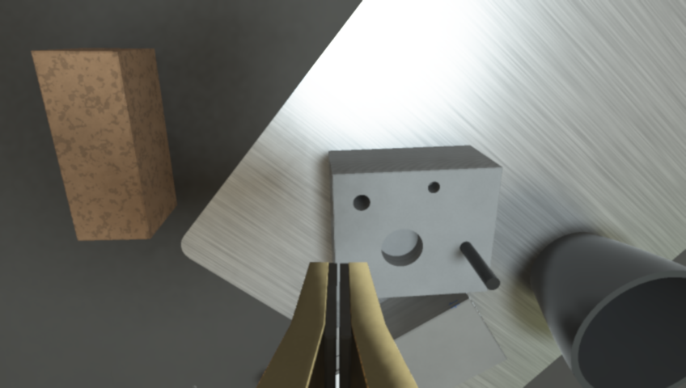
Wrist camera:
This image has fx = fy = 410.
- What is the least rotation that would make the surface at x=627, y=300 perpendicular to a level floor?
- Roughly 13 degrees.
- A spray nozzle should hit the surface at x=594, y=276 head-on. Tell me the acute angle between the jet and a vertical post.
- Roughly 81 degrees.
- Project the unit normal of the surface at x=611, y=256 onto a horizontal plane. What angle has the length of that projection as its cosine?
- Roughly 10 degrees.
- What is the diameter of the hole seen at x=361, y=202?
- Roughly 1 cm.
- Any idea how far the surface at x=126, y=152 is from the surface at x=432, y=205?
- Roughly 16 cm.
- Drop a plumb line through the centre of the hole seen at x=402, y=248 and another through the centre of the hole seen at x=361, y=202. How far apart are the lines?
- Roughly 4 cm.
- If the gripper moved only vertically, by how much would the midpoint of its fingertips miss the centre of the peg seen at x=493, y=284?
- Roughly 9 cm.
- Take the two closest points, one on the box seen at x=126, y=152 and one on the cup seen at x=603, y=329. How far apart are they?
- Roughly 24 cm.
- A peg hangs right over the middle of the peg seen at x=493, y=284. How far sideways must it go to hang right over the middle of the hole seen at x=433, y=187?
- Roughly 4 cm.
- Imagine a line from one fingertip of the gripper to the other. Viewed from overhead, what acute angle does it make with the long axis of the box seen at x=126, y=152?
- Roughly 90 degrees.
